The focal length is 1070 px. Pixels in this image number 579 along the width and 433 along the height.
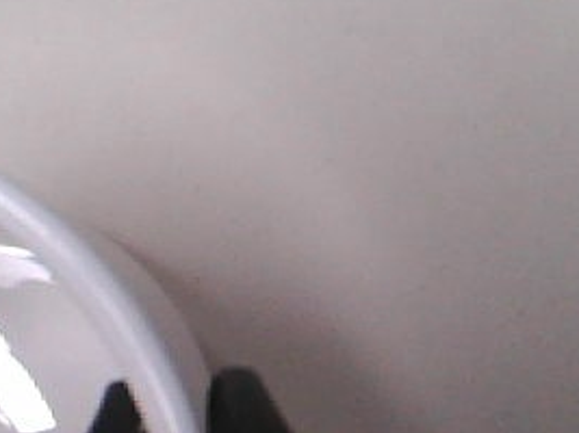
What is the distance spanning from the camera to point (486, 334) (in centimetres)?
20.1

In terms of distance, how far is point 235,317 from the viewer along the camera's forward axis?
195 mm

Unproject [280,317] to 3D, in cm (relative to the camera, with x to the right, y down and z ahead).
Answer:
(-0.2, 1.8, 19.7)

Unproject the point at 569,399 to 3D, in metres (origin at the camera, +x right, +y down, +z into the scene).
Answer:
(0.050, 0.033, 0.202)

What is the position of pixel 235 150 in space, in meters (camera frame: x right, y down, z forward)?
(-0.010, -0.012, 0.198)

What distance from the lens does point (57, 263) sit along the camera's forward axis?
105 mm

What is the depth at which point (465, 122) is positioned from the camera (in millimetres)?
203

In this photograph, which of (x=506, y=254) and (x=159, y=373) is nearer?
(x=159, y=373)

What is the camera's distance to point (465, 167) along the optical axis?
0.203 metres

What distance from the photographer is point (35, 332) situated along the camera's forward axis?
175 mm

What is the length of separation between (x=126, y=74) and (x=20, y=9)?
23 mm

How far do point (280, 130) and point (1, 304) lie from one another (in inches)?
2.39

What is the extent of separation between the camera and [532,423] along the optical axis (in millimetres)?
200

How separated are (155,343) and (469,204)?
108mm

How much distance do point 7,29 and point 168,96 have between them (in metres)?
0.033

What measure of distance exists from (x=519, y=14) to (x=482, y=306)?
0.182ft

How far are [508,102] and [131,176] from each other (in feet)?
0.235

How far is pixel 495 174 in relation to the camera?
203 mm

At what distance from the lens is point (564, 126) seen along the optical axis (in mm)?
205
